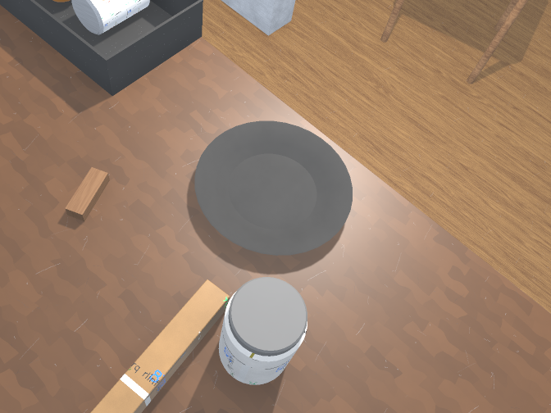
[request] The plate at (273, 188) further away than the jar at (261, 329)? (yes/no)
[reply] Yes
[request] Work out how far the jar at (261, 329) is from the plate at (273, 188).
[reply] 28.6cm
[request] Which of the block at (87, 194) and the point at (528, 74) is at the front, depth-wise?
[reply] The block at (87, 194)
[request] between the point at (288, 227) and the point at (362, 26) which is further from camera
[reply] The point at (362, 26)
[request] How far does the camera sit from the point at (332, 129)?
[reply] 187.3cm
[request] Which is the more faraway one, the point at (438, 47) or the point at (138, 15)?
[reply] The point at (438, 47)
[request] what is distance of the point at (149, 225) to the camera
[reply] 70.2cm
